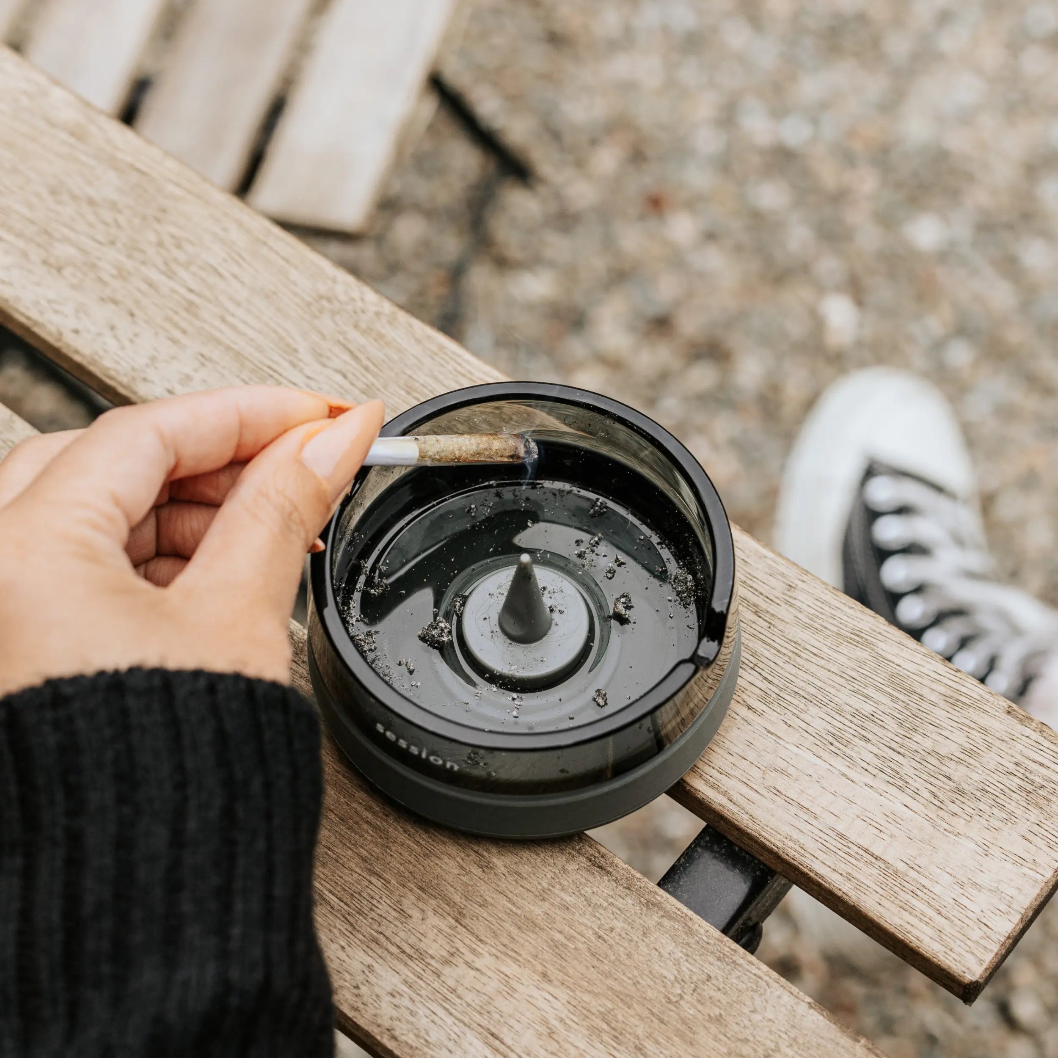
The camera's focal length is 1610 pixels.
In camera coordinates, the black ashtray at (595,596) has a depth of 45.5 centimeters.
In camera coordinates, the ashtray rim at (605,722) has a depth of 39.8 centimeters.
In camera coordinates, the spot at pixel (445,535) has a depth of 46.4 centimeters.
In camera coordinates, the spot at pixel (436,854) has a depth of 44.7 centimeters.
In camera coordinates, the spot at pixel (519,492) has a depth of 46.9 centimeters.
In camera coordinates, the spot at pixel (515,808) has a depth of 42.7 centimeters.
